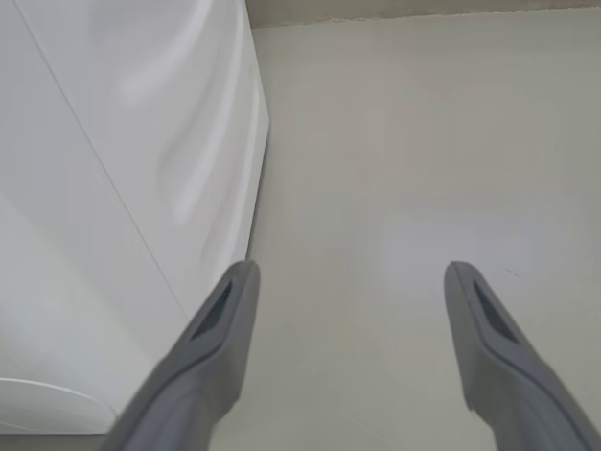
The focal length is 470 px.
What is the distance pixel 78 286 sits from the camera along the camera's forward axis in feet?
0.706

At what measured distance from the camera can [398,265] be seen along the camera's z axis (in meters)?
0.468

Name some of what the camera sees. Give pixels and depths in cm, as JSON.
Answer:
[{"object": "round cap", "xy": [30, 404], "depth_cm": 32.6}]

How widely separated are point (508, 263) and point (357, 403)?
0.203m

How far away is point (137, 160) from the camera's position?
258 millimetres

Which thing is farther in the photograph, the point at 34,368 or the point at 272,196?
the point at 272,196

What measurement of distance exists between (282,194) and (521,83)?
40.5 cm

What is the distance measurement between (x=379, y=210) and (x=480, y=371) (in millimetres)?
452

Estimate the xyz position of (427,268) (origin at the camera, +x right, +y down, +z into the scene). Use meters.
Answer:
(0.127, 0.043, 0.459)

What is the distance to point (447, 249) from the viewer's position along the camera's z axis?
47.1 cm

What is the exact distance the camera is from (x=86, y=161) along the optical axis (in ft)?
0.692

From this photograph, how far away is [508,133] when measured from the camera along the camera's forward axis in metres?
0.585

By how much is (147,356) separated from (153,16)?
198 millimetres

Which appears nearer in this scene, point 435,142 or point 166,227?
point 166,227

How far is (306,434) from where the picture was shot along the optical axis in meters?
0.369

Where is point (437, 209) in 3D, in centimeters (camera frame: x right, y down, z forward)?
(15.3, -1.7, 51.1)

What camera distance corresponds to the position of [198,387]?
75mm

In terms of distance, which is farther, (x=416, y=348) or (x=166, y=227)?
(x=416, y=348)
